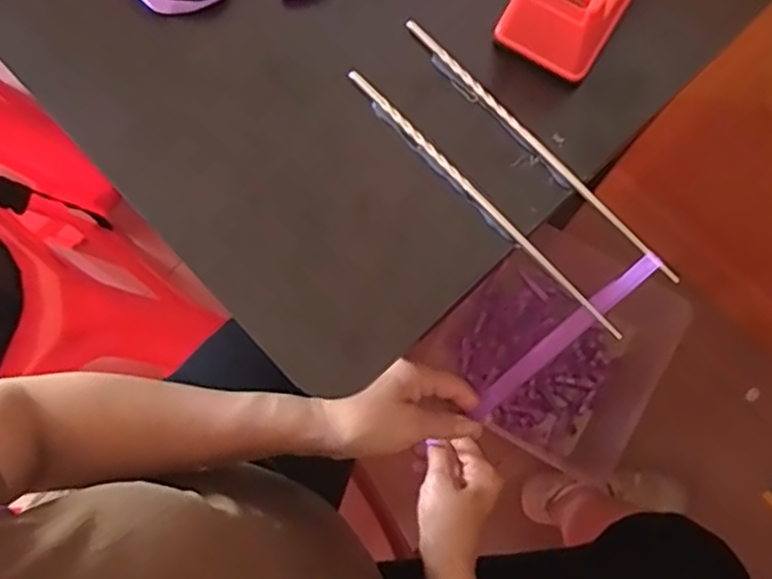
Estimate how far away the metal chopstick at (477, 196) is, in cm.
42.1
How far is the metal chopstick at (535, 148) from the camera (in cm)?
42.4
